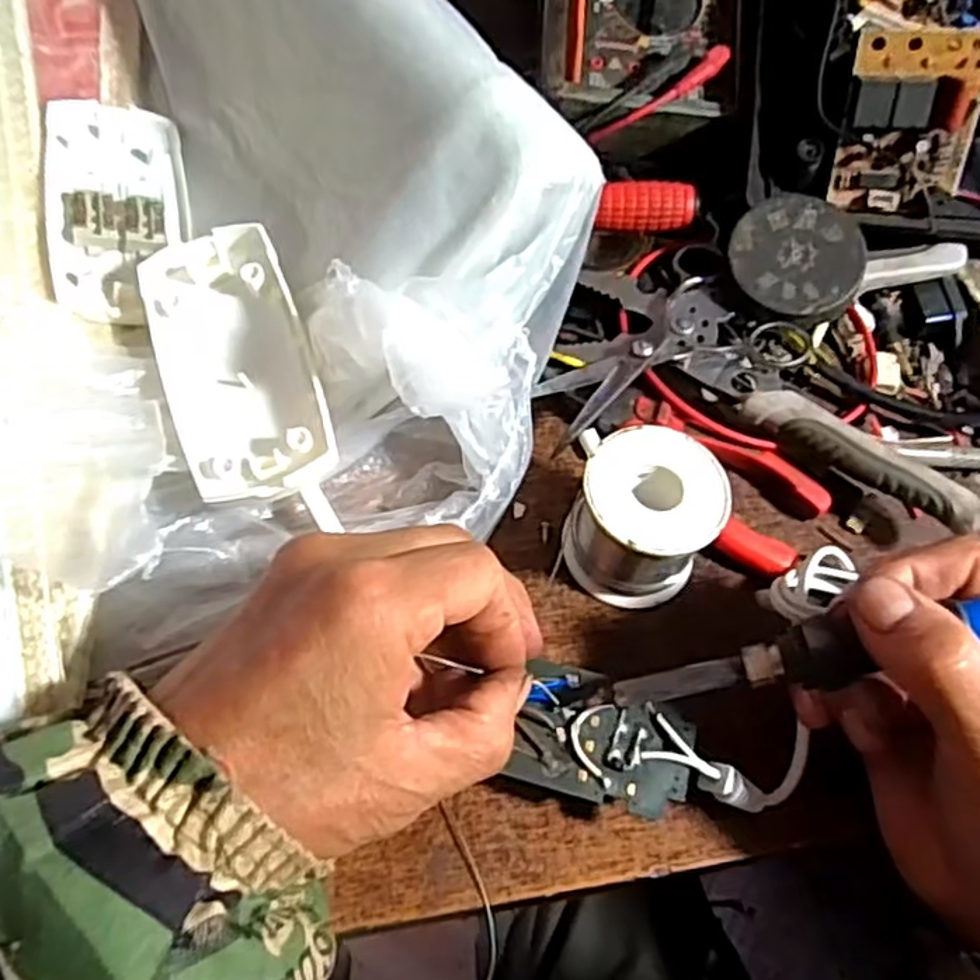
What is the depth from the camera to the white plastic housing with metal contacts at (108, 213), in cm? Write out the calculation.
Edges: (114, 105), (114, 325)
Actual size parallel to the image plane ≈ 9.0 cm
Size in the image = 325 - 105 = 220 px
Focal length ≈ 850 px
Distance = focal length × actual size / size in the image = 850 × 9.0 / 220 = 34.8 cm
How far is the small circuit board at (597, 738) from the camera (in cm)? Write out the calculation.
Edges: (517, 722), (691, 773)
Actual size parallel to the image plane ≈ 5.9 cm
Size in the image = √((691 - 517)² + (773 - 722)²) = 181 px
Distance = focal length × actual size / size in the image = 850 × 5.9 / 181 = 27.7 cm
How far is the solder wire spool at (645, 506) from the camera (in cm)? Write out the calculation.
Edges: (694, 439), (589, 595)
Actual size parallel to the image plane ≈ 7.1 cm
Size in the image = √((694 - 589)² + (595 - 439)²) = 188 px
Distance = focal length × actual size / size in the image = 850 × 7.1 / 188 = 32.1 cm
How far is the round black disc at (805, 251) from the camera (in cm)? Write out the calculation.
Edges: (726, 257), (867, 257)
Actual size parallel to the image plane ≈ 6.1 cm
Size in the image = 867 - 726 = 141 px
Distance = focal length × actual size / size in the image = 850 × 6.1 / 141 = 36.8 cm
